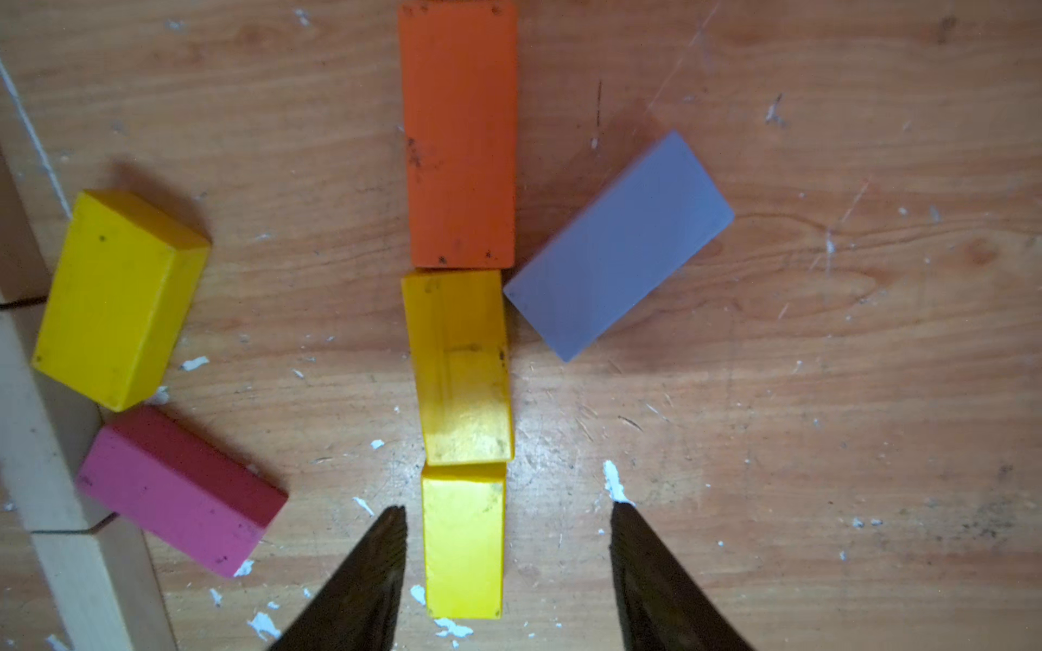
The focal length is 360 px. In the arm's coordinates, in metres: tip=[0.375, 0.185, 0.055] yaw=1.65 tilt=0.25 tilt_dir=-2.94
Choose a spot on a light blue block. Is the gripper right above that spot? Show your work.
Light blue block: at (617, 244)
Going straight down, the gripper lands at: (515, 461)
Error right in the image ≈ 0.028 m
Error up in the image ≈ 0.067 m
Image right, in the arm's axes = (cos(yaw), sin(yaw)) = (cos(1.65), sin(1.65)) = (-0.079, 0.997)
Image up, in the arm's axes = (-sin(yaw), cos(yaw)) = (-0.997, -0.079)
Move = error right · image right + error up · image up = 0.028 · (-0.079, 0.997) + 0.067 · (-0.997, -0.079) = (-0.069, 0.023) m
Goal = tip + move = (0.375, 0.185) + (-0.069, 0.023) = (0.306, 0.208) m
Distance to move = √((-0.069)² + 0.023²) = 0.073 m
Lined up (within 0.02 m)? 0.073 ≥ 0.02, so no
